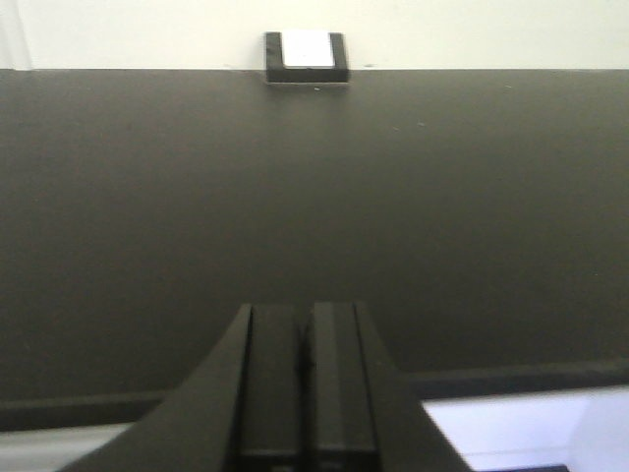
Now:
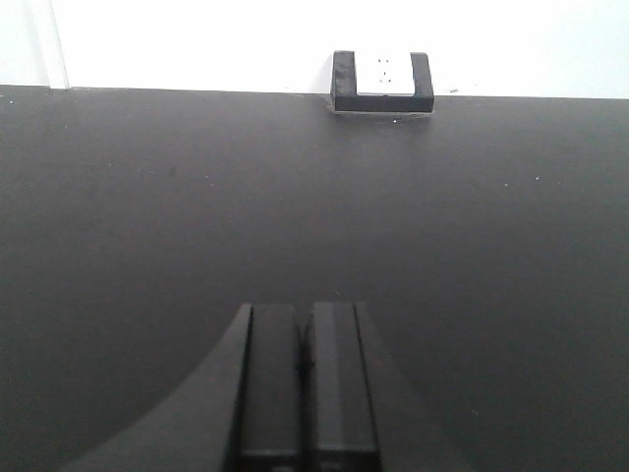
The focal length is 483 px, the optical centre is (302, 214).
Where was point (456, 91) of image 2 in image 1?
[370, 66]
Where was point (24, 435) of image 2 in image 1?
[30, 271]
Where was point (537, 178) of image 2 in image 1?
[420, 122]
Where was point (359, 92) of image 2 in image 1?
[286, 66]
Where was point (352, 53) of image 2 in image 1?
[279, 34]
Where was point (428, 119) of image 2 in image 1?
[346, 87]
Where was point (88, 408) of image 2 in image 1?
[75, 257]
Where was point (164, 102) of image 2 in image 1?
[118, 79]
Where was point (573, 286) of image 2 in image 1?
[426, 183]
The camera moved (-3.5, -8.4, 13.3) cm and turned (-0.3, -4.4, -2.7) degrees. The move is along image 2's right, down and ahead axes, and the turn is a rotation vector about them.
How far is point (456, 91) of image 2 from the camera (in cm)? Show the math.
Same point in image 1: (370, 66)
Lens distortion: small
Without the rotation = (370, 66) rotated by (0.3, 4.4, 2.7) degrees = (416, 65)
Parallax in x = 416 - 456 = -40 px
Pixels from centre = 416 - 302 = 114 px
Depth = (focal length * move right - pixels from centre * move ahead) / parallax = (483 * (-3.5) - 114 * 13.3) / (-40) = (-1690.5 - 1516.2) / (-40) = -3206.7 / (-40) = 80.2 cm
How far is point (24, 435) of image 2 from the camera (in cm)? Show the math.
Same point in image 1: (30, 271)
Lens distortion: small
Without the rotation = (30, 271) rotated by (0.3, 4.4, 2.7) degrees = (75, 255)
Parallax in y = 255 - 435 = -180 px
Pixels from centre = 255 - 214 = 41 px
Depth = (focal length * move down - pixels from centre * move ahead) / parallax = (483 * (-8.4) - 41 * 13.3) / (-180) = (-4057.2 - 545.3) / (-180) = -4602.5 / (-180) = 25.6 cm
